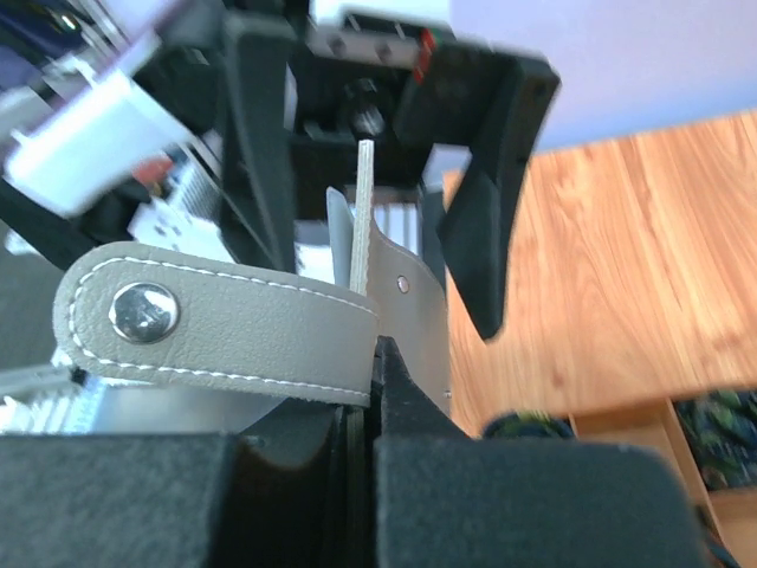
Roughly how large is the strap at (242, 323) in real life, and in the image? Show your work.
True size ≈ 5.5 cm
Edges: (55, 302), (375, 339)
Size in the image = √((375 - 55)² + (339 - 302)²) = 322 px
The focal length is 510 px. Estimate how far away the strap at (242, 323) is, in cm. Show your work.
Distance from the camera = focal length · true size / size in the image = 510 · 5.5 / 322 = 8.7 cm
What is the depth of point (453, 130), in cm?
23.7
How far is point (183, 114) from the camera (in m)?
0.308
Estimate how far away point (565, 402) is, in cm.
51.4
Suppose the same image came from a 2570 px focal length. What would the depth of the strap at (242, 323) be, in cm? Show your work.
Distance from the camera = focal length · true size / size in the image = 2570 · 5.5 / 322 = 43.9 cm
